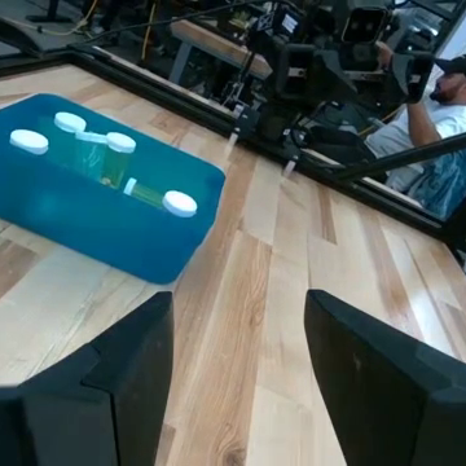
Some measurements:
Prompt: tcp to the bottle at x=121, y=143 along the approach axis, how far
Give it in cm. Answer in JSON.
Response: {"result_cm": 28.5}

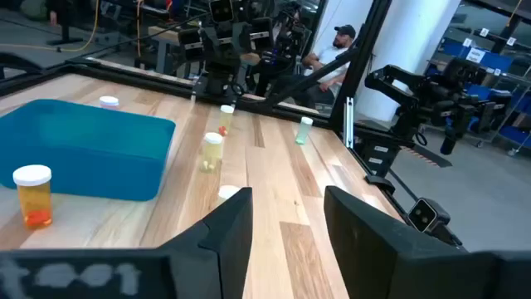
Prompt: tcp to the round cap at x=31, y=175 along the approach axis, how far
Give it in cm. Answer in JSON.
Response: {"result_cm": 12.9}

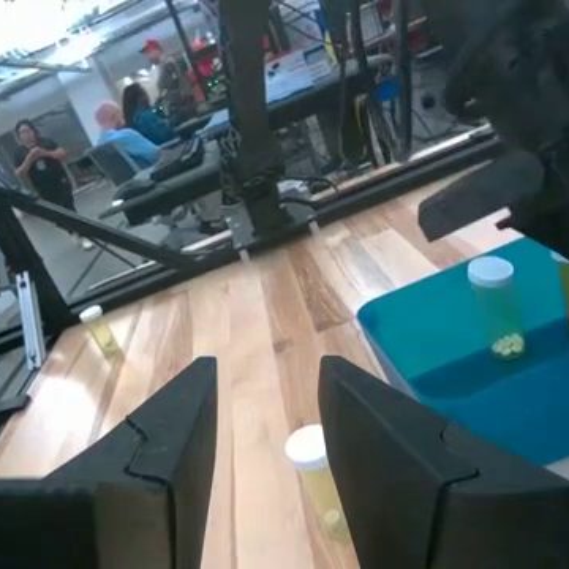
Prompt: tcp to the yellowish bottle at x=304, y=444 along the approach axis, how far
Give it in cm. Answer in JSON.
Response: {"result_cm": 12.2}

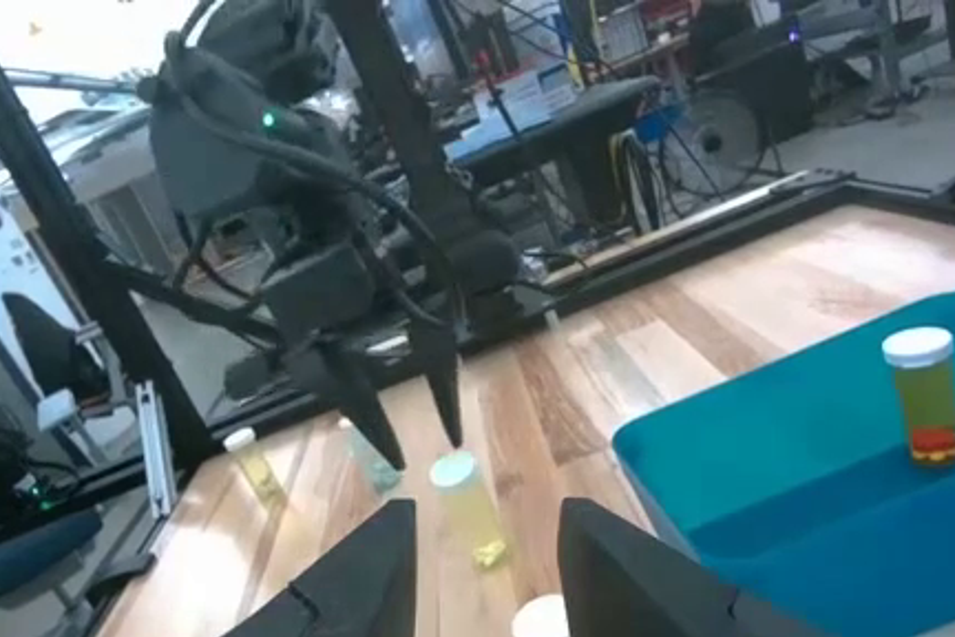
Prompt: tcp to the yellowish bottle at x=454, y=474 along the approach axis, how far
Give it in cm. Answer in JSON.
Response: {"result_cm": 26.6}

